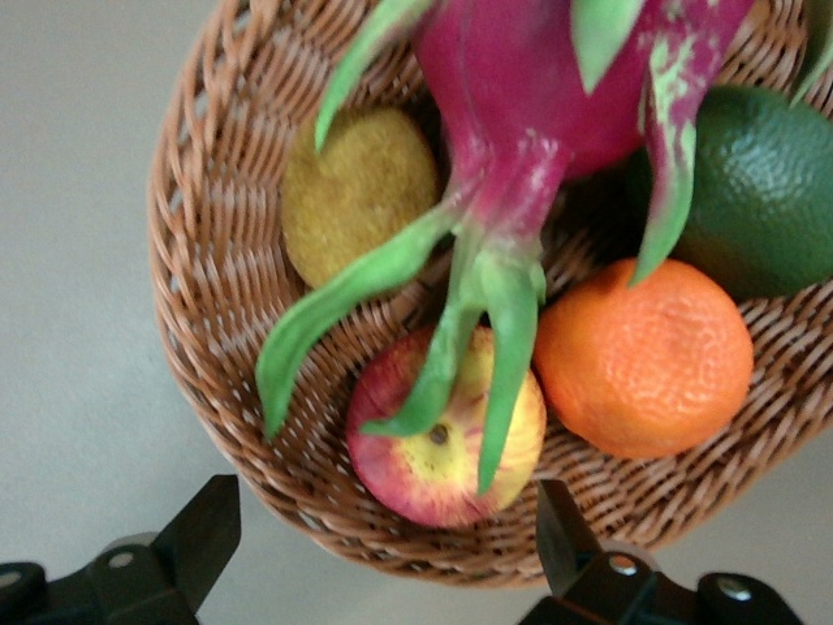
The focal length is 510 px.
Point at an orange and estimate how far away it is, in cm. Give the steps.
Pixel: (643, 365)
Endpoints: (550, 406), (738, 312)
Size in the image = sqrt((738 - 550)**2 + (406 - 312)**2) = 210 px
Physical size ~ 6.7 cm
Distance = focal length * physical size / size in the image = 510 * 6.7 / 210 = 16.3 cm
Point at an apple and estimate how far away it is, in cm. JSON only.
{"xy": [421, 475], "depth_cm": 17.0}
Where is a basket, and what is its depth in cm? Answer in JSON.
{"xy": [253, 78], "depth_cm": 15.9}
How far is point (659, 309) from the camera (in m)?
0.159
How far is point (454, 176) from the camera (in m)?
0.153
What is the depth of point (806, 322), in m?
0.195
